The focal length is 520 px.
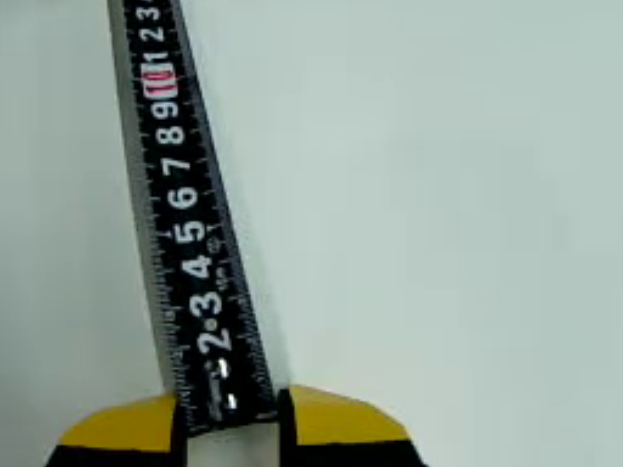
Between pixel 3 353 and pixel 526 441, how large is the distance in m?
0.155

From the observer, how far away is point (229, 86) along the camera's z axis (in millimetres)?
160

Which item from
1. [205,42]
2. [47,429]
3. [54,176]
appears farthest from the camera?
[205,42]

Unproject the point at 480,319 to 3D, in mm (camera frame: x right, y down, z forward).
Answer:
(51, 27, 147)

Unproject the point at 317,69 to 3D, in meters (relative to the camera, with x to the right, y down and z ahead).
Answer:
(0.003, -0.055, 0.166)

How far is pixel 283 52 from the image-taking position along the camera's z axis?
0.548 ft

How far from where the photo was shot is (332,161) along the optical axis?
0.514 ft

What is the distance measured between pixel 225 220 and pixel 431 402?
77 millimetres

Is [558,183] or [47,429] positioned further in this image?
[558,183]

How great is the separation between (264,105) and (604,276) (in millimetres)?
129

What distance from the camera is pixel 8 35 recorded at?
0.158 metres

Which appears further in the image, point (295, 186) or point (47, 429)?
point (295, 186)

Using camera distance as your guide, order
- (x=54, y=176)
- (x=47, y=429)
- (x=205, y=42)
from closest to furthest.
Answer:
1. (x=47, y=429)
2. (x=54, y=176)
3. (x=205, y=42)

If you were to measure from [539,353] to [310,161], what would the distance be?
9.4 centimetres

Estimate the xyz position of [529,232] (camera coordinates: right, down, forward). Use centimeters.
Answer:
(7.1, 0.2, 15.7)

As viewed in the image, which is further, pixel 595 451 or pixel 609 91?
pixel 609 91

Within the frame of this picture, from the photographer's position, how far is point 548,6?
0.627 ft

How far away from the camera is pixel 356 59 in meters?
0.169

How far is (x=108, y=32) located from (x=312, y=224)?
0.328 feet

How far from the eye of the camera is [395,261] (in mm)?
149

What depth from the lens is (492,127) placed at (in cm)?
16.7

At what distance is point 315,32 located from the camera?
6.73 inches

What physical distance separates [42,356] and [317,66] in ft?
0.414
